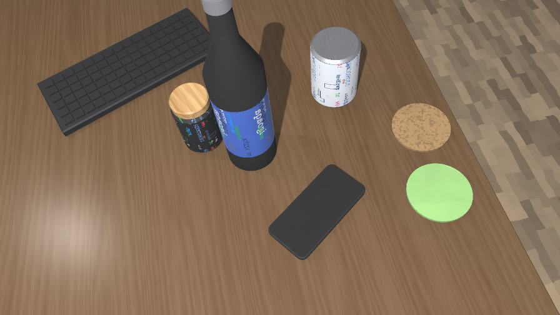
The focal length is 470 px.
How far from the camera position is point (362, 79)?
0.779 m

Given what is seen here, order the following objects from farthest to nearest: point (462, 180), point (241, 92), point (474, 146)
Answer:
point (474, 146), point (462, 180), point (241, 92)

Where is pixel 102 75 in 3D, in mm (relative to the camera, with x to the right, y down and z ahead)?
(-309, -143, 810)

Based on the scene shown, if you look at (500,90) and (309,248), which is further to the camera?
(500,90)

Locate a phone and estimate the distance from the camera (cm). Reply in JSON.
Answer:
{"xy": [316, 211], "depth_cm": 65.5}

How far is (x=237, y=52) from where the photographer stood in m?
0.520

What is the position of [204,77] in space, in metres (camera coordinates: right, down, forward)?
(-0.090, -0.096, 0.556)

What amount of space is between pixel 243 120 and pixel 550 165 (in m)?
1.206

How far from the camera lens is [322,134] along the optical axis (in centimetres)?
73.0

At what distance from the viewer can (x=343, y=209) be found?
65.3cm

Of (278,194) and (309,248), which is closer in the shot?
(309,248)

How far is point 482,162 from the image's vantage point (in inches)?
57.01

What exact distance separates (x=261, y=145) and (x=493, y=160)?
1.051m

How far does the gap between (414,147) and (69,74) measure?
1.950ft

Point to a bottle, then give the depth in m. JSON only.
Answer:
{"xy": [237, 90], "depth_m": 0.545}

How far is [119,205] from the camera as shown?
69.3 cm

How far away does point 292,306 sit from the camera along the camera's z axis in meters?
0.599

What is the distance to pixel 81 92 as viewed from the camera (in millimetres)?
789

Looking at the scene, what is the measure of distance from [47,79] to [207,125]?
345mm

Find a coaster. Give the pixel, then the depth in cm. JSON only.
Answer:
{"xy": [420, 127], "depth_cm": 71.8}
